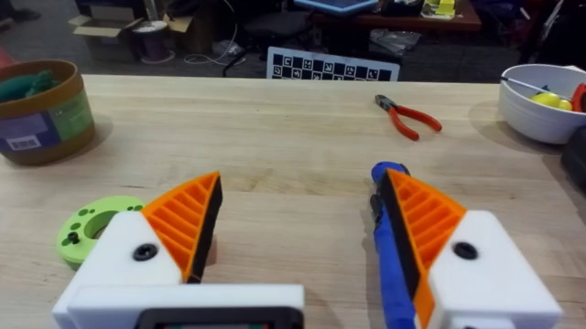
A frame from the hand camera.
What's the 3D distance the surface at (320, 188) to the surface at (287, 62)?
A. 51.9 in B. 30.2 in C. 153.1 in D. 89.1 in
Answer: A
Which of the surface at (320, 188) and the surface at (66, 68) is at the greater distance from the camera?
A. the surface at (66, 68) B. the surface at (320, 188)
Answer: A
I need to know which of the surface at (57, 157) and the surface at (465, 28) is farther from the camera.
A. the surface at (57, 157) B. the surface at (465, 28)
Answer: B
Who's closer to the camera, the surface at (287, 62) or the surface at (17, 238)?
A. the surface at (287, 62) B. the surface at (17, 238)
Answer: B
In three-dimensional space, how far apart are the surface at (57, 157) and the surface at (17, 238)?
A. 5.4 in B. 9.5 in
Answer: A
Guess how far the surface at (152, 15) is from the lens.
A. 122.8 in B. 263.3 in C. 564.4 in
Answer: A
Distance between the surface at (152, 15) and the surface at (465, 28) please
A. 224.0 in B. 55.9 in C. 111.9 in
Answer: C
